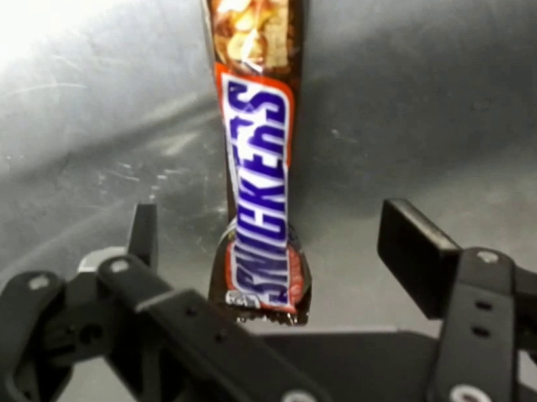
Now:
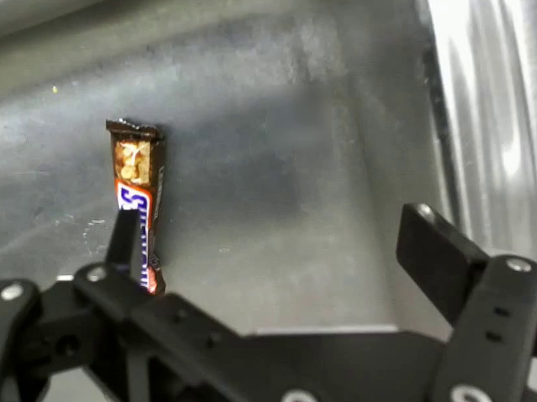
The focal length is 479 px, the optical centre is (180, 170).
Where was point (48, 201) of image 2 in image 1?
[84, 139]
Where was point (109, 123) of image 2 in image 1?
out of view
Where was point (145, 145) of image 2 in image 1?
out of view
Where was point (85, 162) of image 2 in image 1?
[148, 55]
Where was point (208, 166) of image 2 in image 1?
[394, 38]
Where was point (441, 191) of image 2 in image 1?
out of view
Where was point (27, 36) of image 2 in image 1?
out of view
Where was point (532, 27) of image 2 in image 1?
out of view
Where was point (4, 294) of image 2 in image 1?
on the gripper
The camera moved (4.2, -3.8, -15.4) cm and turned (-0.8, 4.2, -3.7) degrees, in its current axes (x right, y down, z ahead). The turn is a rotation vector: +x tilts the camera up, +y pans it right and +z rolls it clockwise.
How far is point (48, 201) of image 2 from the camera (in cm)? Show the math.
Match in image 1: (84, 139)
Lens distortion: small
Without the rotation = (84, 139) rotated by (0.8, -4.2, 3.7) degrees = (49, 124)
Disparity in y = 124 - 201 = -77 px
Pixels from centre = 124 - 170 = -46 px
Depth = (focal length * move down - pixels from centre * move ahead) / disparity = (479 * (-3.8) - (-46) * (-15.4)) / (-77) = (-1820.2 - 708.4) / (-77) = -2528.6 / (-77) = 32.8 cm
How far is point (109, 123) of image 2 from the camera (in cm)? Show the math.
Match in image 1: out of view, so can't triangulate
Estimated depth: about 29.6 cm
